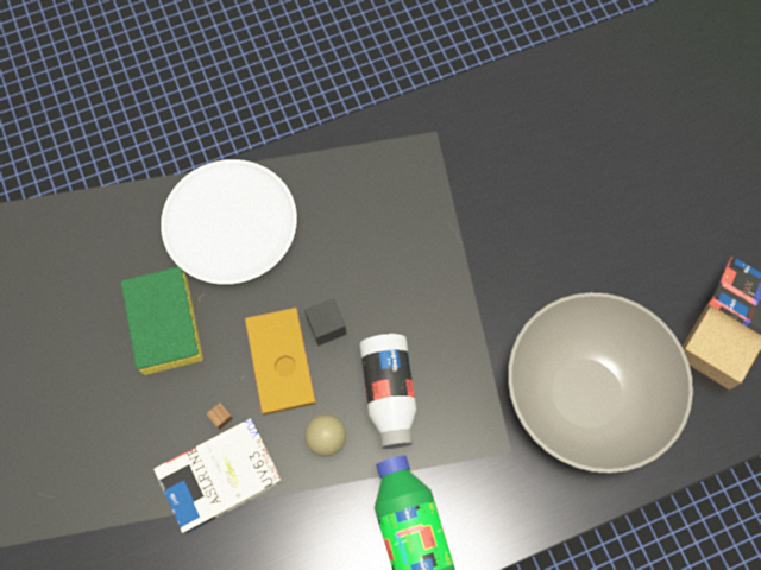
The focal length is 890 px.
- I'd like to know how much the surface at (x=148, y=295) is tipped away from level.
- 0°
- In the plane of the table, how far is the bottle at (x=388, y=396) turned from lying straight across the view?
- 83°
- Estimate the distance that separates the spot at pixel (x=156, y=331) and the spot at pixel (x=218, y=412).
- 10.2cm
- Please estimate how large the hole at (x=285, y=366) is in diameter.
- 2.2cm
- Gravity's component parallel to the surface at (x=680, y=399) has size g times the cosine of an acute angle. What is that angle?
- 19°
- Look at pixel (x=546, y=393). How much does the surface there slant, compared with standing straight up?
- 76°
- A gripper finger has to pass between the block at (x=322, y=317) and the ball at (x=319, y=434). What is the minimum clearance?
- 7.5cm
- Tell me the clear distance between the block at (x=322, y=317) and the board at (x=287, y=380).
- 0.8cm
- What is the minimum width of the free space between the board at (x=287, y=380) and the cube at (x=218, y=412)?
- 3.0cm
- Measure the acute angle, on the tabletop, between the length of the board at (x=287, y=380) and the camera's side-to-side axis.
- 77°
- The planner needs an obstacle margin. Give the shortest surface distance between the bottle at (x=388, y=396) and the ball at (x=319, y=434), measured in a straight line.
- 2.6cm
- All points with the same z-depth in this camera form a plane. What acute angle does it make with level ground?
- 19°
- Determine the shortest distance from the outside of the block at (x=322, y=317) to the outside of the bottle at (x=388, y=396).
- 2.2cm
